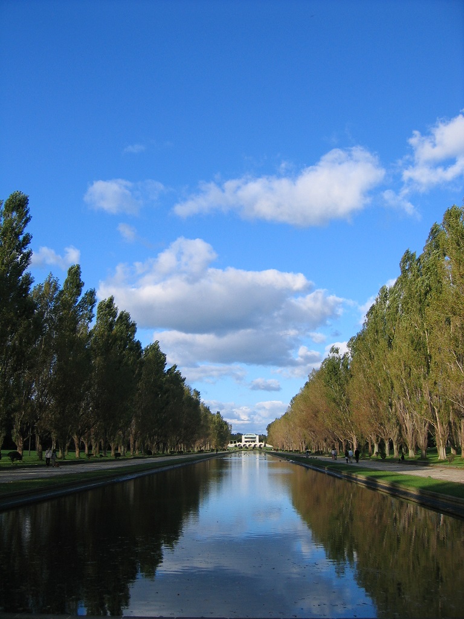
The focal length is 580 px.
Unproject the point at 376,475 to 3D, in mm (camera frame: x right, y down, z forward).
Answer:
(6906, 7915, 27516)

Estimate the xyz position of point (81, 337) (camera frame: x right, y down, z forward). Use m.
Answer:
(-12.69, 2.32, 48.72)

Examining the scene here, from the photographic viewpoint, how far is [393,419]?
49438 millimetres

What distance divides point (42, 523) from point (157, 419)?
54.8m

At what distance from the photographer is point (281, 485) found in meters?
25.9

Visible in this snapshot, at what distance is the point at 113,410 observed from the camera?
50.5 m

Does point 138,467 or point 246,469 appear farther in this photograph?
point 246,469

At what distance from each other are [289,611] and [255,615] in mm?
429

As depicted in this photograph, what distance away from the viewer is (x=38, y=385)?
42.3 metres

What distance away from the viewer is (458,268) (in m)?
30.0

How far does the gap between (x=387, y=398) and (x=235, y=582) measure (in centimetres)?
4381

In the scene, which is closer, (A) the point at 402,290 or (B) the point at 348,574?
(B) the point at 348,574

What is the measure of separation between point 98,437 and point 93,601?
49.9m

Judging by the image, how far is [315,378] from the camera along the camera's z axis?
77.9m

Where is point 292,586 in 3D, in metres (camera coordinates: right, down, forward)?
(0.78, 3.59, 7.50)

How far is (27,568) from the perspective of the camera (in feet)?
27.5

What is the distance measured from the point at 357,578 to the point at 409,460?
37867 mm

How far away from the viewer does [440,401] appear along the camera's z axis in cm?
4019

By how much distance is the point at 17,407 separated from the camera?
121 ft

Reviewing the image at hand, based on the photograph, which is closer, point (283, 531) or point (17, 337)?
point (283, 531)

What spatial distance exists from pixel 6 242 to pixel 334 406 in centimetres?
4170

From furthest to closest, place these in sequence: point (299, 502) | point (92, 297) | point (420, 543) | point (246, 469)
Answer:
point (92, 297), point (246, 469), point (299, 502), point (420, 543)

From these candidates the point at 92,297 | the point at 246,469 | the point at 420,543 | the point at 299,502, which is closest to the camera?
the point at 420,543
